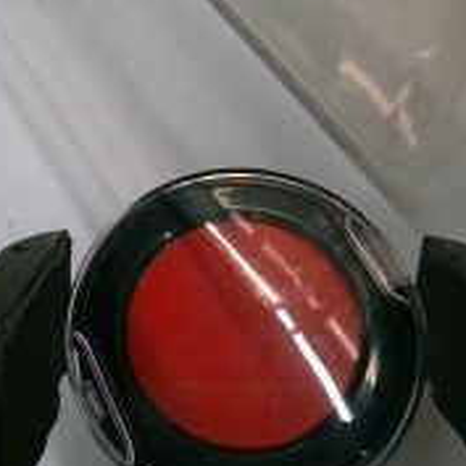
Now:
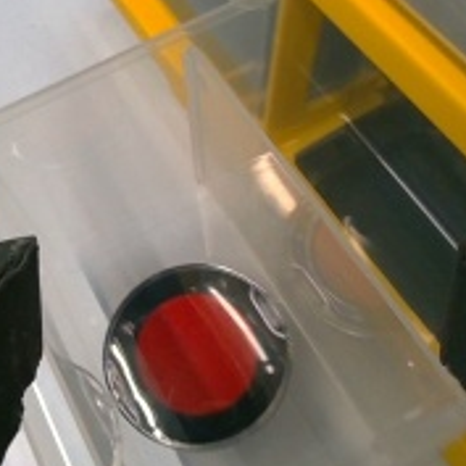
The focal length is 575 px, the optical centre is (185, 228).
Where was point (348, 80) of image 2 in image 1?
out of view
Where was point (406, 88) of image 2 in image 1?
out of view
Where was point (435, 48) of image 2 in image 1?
out of view
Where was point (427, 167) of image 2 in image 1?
out of view
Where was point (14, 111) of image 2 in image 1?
out of view
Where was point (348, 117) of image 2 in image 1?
out of view
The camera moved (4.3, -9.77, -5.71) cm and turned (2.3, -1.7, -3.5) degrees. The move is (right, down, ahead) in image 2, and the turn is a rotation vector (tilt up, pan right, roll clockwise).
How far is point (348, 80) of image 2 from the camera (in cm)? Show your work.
In image 1: out of view, so can't triangulate
Depth by eye ≈ 22.8 cm
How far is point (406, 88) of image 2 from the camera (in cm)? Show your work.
In image 1: out of view, so can't triangulate
Depth by eye ≈ 13.9 cm
